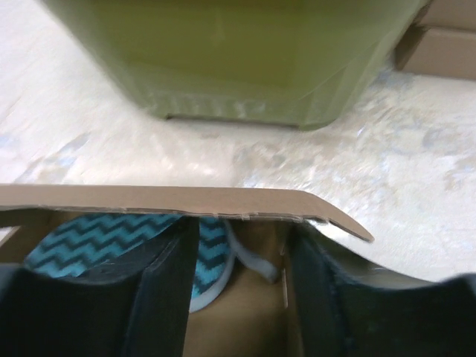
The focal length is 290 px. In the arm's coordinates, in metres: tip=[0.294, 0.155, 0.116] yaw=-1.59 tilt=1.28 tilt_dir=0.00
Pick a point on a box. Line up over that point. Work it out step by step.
Box: pixel (435, 51)
Going straight down, the gripper lands at: (253, 250)
Offset right in the picture ≈ 0.171 m
Offset up in the picture ≈ 0.170 m
Picture right, in the arm's axes = (cos(yaw), sin(yaw)) = (cos(-1.59), sin(-1.59)) = (-0.019, -1.000)
Picture up, in the arm's axes = (-sin(yaw), cos(yaw)) = (1.000, -0.019)
Move = offset right × picture right + offset up × picture up = 0.171 × (-0.019, -1.000) + 0.170 × (1.000, -0.019) = (0.167, -0.174) m
Target = tip + move = (0.294, 0.155) + (0.167, -0.174) = (0.461, -0.019) m
Length of the move = √(0.167² + (-0.174)²) = 0.241 m
Already lined up (within 0.02 m)? 0.241 ≥ 0.02, so no
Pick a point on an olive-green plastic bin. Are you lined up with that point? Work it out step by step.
Olive-green plastic bin: pixel (290, 62)
Going straight down, the gripper lands at: (253, 250)
Offset right in the picture ≈ 0.030 m
Offset up in the picture ≈ 0.093 m
Picture right, in the arm's axes = (cos(yaw), sin(yaw)) = (cos(-1.59), sin(-1.59)) = (-0.019, -1.000)
Picture up, in the arm's axes = (-sin(yaw), cos(yaw)) = (1.000, -0.019)
Move = offset right × picture right + offset up × picture up = 0.030 × (-0.019, -1.000) + 0.093 × (1.000, -0.019) = (0.092, -0.032) m
Target = tip + move = (0.294, 0.155) + (0.092, -0.032) = (0.386, 0.123) m
Length of the move = √(0.092² + (-0.032)²) = 0.097 m
Lined up (within 0.02 m)? 0.097 ≥ 0.02, so no
